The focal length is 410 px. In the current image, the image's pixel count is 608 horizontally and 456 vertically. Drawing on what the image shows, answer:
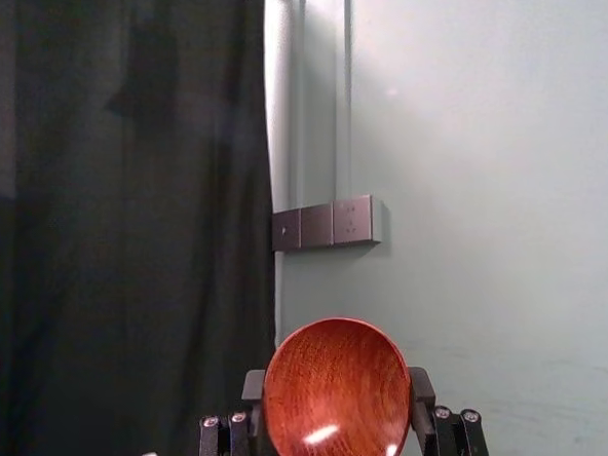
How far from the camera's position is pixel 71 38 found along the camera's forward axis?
2.426 ft

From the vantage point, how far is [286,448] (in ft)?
0.482

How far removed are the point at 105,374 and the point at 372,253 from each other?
0.537 meters

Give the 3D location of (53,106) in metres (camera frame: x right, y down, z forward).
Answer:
(-0.441, -0.215, 0.716)

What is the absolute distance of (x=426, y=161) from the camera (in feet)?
2.321

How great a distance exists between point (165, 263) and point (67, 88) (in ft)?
1.182

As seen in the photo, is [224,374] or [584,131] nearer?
[584,131]

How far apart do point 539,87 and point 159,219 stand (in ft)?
2.258

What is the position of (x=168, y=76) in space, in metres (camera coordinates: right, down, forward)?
(-0.274, -0.308, 0.827)

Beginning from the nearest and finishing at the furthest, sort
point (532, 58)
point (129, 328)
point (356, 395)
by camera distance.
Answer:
1. point (356, 395)
2. point (532, 58)
3. point (129, 328)

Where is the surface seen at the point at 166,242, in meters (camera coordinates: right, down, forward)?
(-0.268, 0.029, 0.793)

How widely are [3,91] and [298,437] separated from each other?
0.779 metres

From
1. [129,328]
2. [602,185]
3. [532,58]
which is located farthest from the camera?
[129,328]

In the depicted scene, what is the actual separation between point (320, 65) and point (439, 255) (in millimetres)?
485

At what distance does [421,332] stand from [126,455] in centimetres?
58.1

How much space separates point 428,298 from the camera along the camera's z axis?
0.685 metres

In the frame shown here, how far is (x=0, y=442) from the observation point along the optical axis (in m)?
0.643

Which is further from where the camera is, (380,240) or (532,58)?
(380,240)

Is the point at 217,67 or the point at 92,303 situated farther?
the point at 217,67

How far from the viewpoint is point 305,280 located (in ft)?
2.842

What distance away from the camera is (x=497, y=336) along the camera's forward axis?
608mm

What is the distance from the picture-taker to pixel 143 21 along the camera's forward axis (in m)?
0.805

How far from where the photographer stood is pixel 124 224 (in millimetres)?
760
